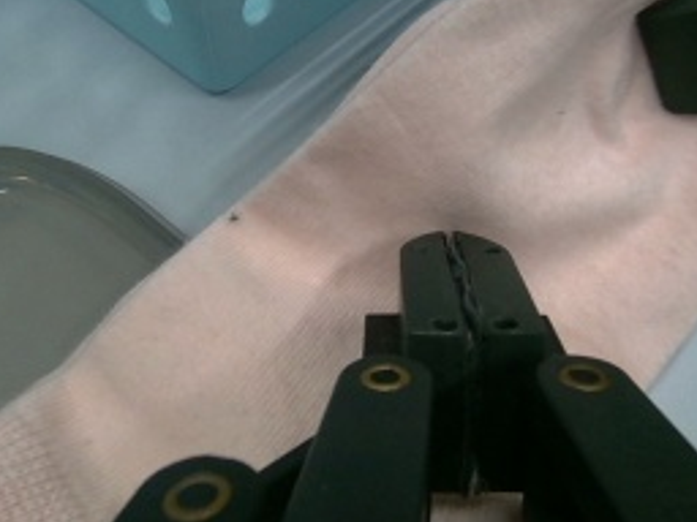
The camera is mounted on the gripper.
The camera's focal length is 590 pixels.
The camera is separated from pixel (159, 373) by 9.0 cm.
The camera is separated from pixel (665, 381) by 11.2 cm.
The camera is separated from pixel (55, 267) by 11.4 cm.
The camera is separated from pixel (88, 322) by 11.0 cm.
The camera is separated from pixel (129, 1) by 12.8 cm.
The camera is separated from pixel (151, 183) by 12.7 cm.
